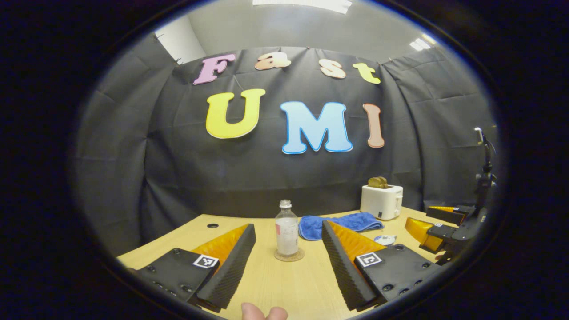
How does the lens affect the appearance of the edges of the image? The wide-angle lens gives the view a rounded outline, with dark areas surrounding it at the edges and corners.
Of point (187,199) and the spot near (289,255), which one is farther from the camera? point (187,199)
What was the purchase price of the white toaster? The price of the toaster cannot be determined from the photo.
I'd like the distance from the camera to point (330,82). 74.8cm
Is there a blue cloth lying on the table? Yes, a blue cloth is lying on the table.
